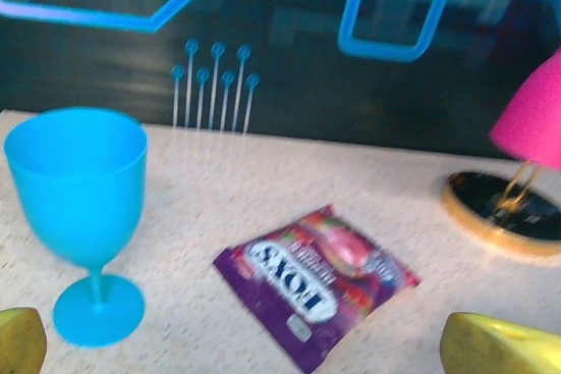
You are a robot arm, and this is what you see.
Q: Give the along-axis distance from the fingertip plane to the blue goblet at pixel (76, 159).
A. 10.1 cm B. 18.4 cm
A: B
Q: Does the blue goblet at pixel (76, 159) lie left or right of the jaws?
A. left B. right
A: A
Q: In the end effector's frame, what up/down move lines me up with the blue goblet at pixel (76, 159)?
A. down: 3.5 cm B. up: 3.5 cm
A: A
